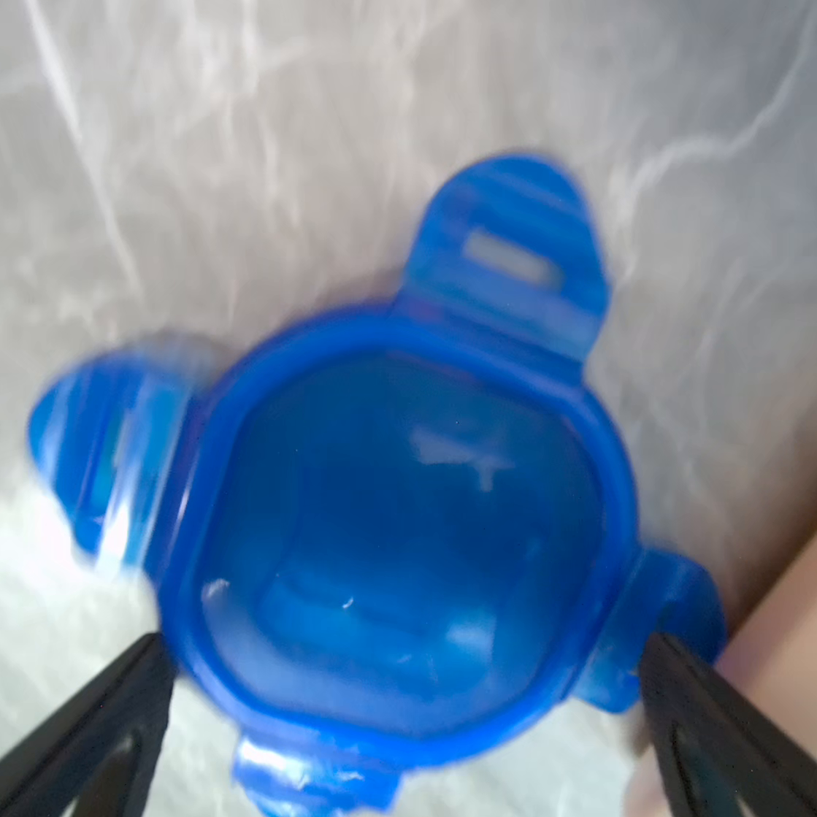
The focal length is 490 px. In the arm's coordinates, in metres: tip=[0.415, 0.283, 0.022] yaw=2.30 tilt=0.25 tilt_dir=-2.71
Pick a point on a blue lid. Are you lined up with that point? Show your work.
Blue lid: at (404, 531)
Where the gripper would land: (408, 659)
Error right in the picture ~ -0.001 m
Error up in the picture ~ 0.025 m
Picture right, in the arm's axes = (cos(yaw), sin(yaw)) = (cos(2.30), sin(2.30)) = (-0.666, 0.746)
Picture up, in the arm's axes = (-sin(yaw), cos(yaw)) = (-0.746, -0.666)
Move = error right * picture right + error up * picture up = -0.001 * (-0.666, 0.746) + 0.025 * (-0.746, -0.666) = (-0.018, -0.017) m
Goal = tip + move = (0.415, 0.283) + (-0.018, -0.017) = (0.397, 0.266) m
Distance to move = sqrt((-0.018)**2 + (-0.017)**2) = 0.025 m
Lined up (within 0.02 m)? 0.025 >= 0.02, so no
